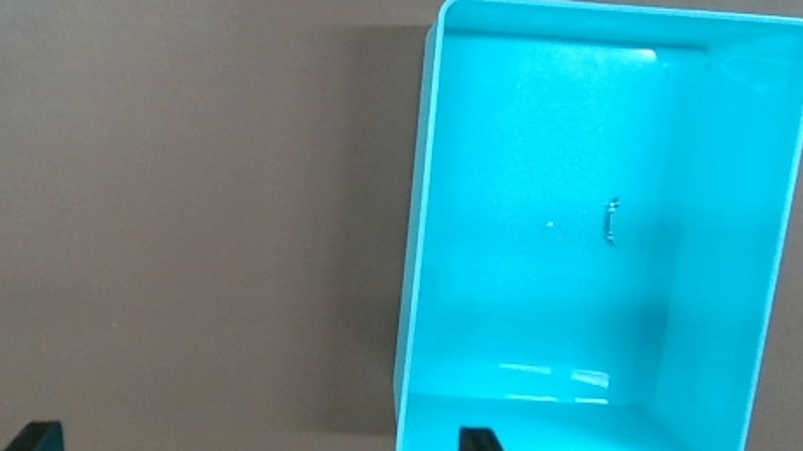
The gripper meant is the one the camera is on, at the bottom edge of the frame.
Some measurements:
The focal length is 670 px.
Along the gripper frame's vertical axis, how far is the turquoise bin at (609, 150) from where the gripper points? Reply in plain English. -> I'd say 5.4 centimeters up.
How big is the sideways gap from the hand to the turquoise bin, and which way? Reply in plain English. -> From here, 24.9 centimeters right.
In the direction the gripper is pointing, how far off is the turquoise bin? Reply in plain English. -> I'd say 36.8 centimeters.
